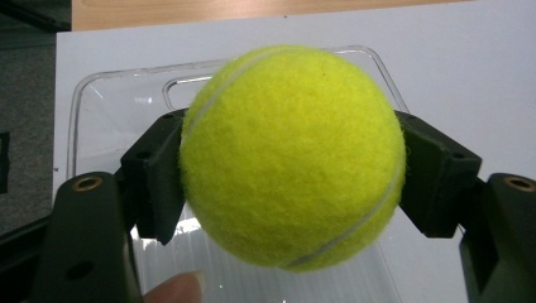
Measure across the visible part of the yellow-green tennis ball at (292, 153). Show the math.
Actual size ≈ 6.6 cm
Endpoints: (273, 266), (311, 48)
Size in pixels = √((311 - 273)² + (266 - 48)²) = 221 px
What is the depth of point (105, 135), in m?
0.199
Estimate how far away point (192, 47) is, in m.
0.245
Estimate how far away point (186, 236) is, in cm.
17.3
